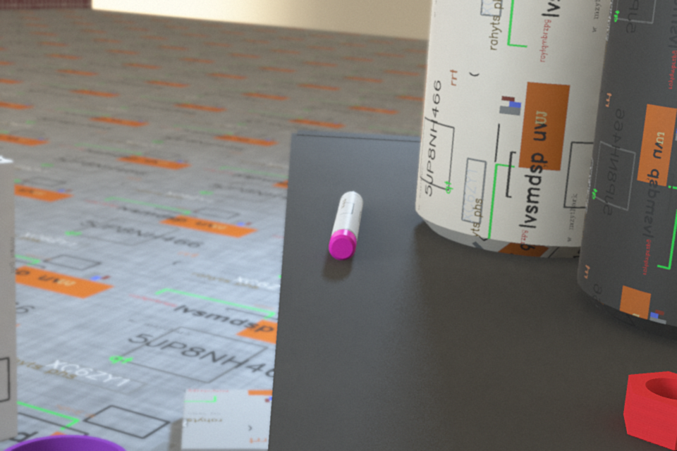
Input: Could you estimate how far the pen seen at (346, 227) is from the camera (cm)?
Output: 36.9
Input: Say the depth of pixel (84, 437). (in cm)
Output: 52.7
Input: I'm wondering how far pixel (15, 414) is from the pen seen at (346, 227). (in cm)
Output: 46.1
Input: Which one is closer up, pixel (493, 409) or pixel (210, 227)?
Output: pixel (493, 409)
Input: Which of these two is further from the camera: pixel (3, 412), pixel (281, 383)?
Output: pixel (3, 412)
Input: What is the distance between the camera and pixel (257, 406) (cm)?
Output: 77.2
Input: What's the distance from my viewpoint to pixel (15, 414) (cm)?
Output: 74.6
